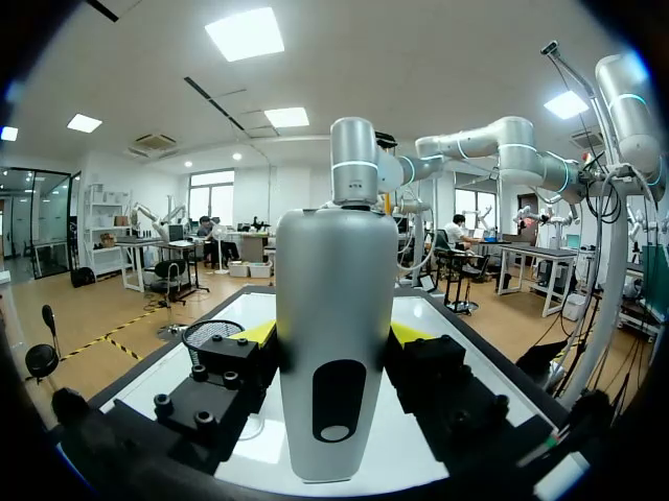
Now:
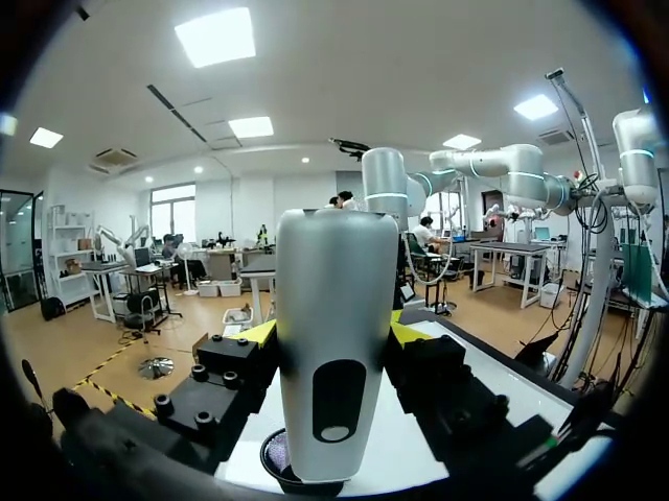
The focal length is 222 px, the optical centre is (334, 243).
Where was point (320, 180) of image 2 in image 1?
hidden
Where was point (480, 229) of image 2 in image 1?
[513, 232]
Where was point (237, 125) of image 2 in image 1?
[273, 115]
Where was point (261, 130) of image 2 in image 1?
[297, 121]
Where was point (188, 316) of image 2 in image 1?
[215, 292]
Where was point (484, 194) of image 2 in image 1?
[520, 197]
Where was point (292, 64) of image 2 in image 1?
[320, 58]
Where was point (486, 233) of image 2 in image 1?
[519, 237]
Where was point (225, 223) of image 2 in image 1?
[262, 209]
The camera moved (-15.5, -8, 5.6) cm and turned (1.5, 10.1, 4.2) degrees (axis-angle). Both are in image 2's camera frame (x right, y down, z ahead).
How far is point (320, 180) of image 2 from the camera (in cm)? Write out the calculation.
In image 1: hidden, so can't triangulate
Depth ≈ 518.6 cm
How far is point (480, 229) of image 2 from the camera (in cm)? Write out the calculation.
In image 1: (513, 232)
Lens distortion: too large to triangulate
Depth ≈ 522.3 cm
